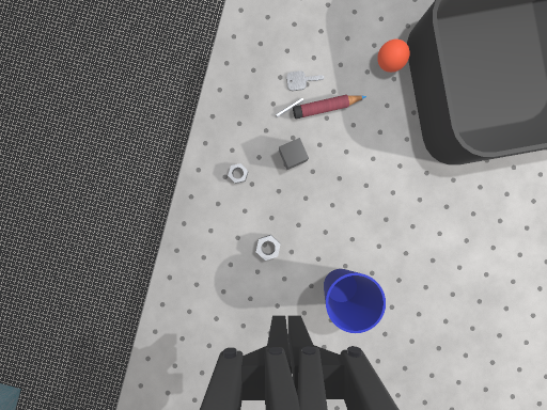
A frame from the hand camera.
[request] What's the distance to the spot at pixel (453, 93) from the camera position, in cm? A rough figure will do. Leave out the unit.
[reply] 46
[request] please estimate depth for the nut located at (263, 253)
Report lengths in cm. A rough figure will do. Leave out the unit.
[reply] 44
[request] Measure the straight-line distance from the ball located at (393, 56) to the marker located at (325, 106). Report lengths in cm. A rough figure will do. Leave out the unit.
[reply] 11
